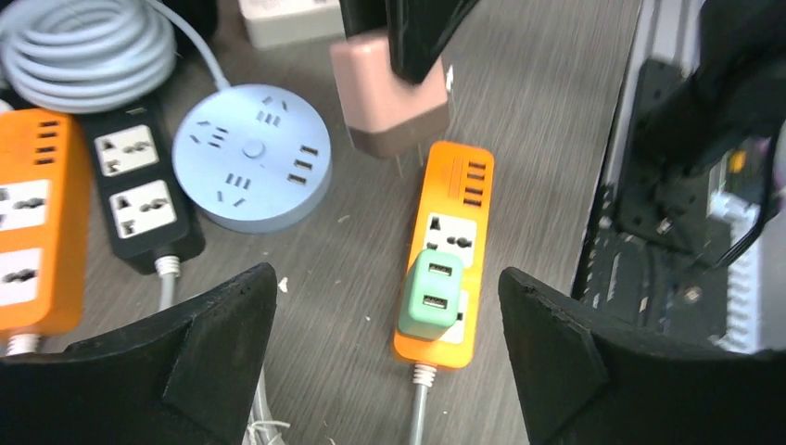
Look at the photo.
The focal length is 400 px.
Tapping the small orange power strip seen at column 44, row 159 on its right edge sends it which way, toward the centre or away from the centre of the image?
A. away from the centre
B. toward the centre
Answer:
A
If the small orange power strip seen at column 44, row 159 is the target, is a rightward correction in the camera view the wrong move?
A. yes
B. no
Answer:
A
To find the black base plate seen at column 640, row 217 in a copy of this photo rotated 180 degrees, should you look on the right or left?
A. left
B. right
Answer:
A
